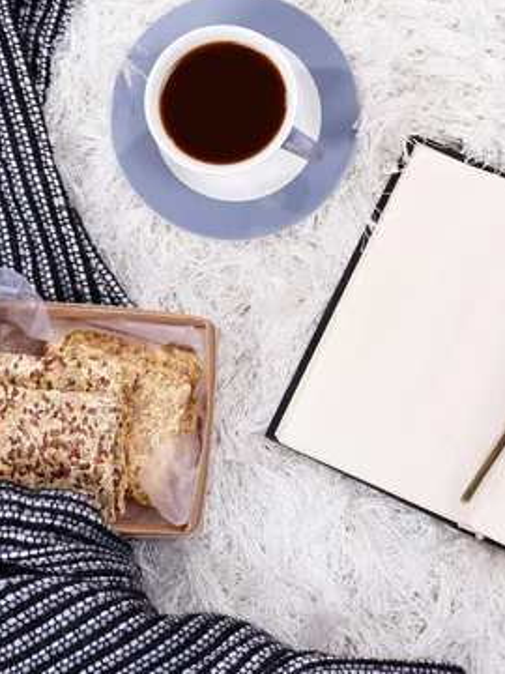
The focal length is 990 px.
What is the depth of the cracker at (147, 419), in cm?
80.4
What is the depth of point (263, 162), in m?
0.780
